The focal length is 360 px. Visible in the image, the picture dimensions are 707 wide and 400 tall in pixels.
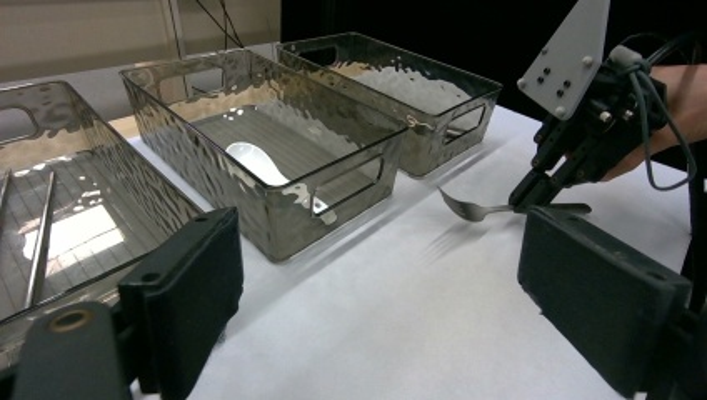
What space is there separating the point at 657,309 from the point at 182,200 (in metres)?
0.23

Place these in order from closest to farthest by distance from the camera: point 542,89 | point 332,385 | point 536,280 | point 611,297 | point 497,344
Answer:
point 611,297
point 536,280
point 332,385
point 497,344
point 542,89

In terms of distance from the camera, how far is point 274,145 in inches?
16.69

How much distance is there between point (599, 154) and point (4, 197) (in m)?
0.49

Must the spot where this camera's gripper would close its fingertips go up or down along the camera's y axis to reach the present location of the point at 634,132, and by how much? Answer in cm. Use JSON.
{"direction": "up", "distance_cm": 5.6}

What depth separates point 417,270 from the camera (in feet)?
0.97

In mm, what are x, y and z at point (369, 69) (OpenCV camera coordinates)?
(25, -209, 576)

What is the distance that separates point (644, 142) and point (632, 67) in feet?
0.17

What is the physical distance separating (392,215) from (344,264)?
0.08 metres

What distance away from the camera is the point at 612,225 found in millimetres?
366

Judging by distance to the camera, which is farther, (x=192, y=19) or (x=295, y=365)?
(x=192, y=19)

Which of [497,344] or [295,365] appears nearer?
[295,365]

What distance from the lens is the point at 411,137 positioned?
0.38 meters

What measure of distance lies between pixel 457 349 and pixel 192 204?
196 mm

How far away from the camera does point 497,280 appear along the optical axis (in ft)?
0.97

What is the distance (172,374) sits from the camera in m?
0.07

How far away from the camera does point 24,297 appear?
0.24 meters

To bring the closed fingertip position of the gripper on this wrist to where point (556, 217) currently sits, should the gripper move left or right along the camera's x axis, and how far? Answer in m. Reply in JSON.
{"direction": "right", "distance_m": 0.038}

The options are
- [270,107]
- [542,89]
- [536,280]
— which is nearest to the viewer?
[536,280]

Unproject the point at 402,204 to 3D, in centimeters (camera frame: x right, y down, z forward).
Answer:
(4.9, 0.4, 36.3)

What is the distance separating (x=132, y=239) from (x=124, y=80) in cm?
17.5

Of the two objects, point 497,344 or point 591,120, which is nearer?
point 497,344

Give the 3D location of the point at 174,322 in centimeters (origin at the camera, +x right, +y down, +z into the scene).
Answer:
(-3.2, 2.2, 6.5)

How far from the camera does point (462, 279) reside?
0.959 ft

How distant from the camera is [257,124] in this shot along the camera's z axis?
0.46 meters

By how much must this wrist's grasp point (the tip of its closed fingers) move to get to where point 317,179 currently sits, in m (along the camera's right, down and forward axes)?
(-0.035, -0.023, 0.147)

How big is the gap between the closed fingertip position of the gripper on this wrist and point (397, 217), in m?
0.23
